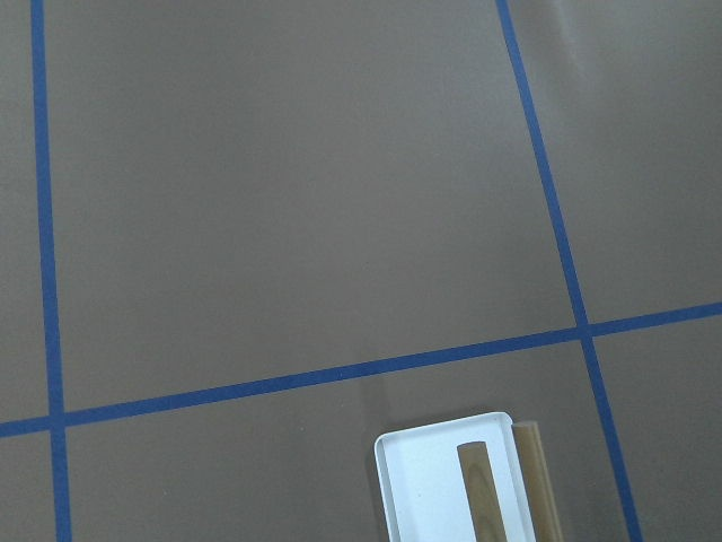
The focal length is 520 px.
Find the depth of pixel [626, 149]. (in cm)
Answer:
46.0 cm
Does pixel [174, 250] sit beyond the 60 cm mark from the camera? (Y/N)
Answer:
N
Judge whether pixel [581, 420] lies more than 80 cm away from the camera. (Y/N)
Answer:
N
